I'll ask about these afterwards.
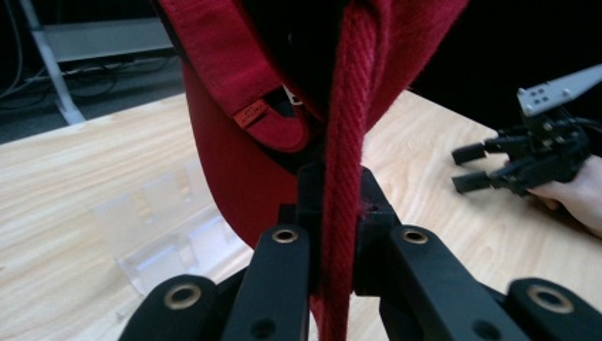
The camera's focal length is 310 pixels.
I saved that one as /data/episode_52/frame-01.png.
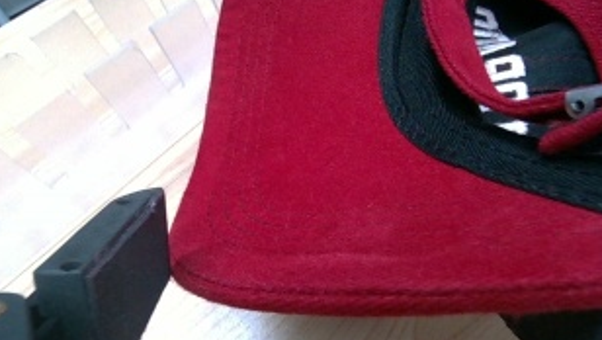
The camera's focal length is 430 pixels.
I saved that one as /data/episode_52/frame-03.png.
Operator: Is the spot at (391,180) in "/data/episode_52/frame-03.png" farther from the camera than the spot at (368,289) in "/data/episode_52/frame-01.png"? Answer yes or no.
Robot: Yes
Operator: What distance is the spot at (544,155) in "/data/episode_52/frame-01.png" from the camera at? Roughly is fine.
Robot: Approx. 420 millimetres
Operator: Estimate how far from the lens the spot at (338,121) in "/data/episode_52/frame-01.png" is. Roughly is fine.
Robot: Approx. 69 millimetres
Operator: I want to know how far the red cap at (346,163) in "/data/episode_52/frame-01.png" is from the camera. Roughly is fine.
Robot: Approx. 71 millimetres
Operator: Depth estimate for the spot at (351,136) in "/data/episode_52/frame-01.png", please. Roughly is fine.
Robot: Approx. 69 millimetres
